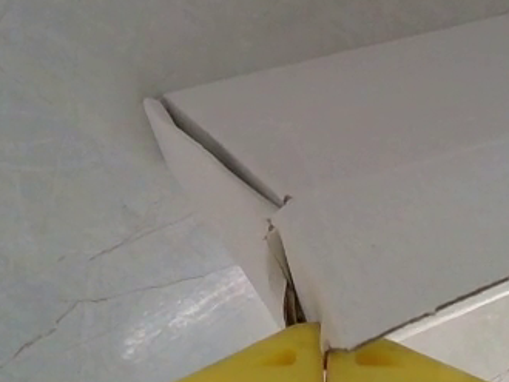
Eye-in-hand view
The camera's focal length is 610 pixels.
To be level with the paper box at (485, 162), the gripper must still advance 3.2 centimeters.
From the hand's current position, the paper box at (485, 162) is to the right.
